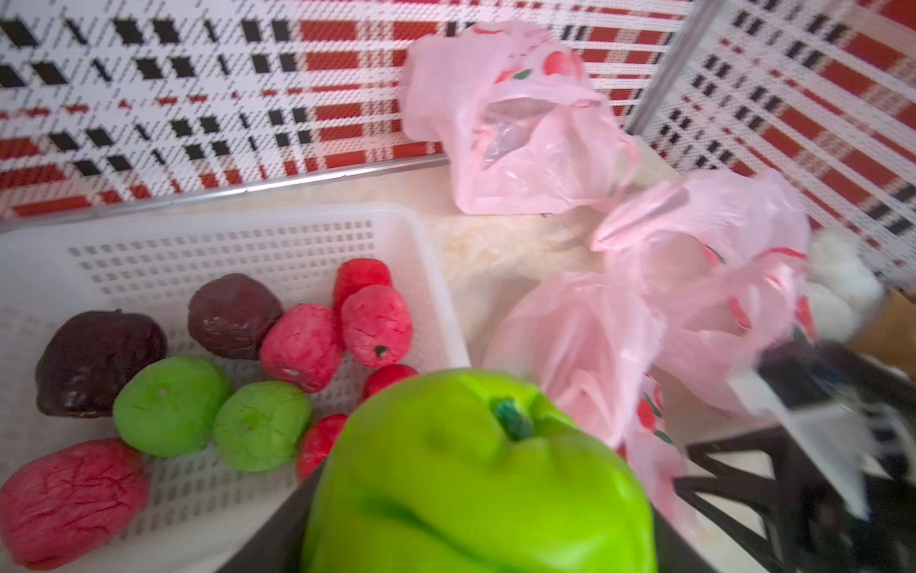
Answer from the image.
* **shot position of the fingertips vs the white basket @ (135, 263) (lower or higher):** Lower.
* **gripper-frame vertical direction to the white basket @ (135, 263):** Down.
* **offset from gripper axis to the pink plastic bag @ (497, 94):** 2 inches to the right, 4 inches up.
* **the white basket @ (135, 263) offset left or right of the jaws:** 12 inches to the left.
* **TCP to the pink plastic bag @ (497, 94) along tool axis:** 14 inches.
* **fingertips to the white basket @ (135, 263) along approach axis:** 8 inches.
